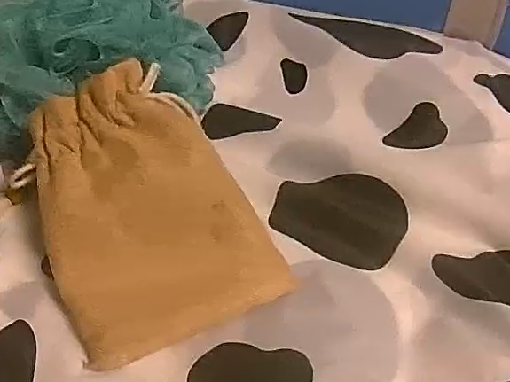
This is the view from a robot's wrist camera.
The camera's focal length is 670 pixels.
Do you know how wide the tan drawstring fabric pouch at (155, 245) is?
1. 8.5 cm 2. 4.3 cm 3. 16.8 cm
1
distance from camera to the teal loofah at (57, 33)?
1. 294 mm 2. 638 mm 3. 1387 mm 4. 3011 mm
1
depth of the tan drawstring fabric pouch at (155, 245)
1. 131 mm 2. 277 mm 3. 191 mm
2
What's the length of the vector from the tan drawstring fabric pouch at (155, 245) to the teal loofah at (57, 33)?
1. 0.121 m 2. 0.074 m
1
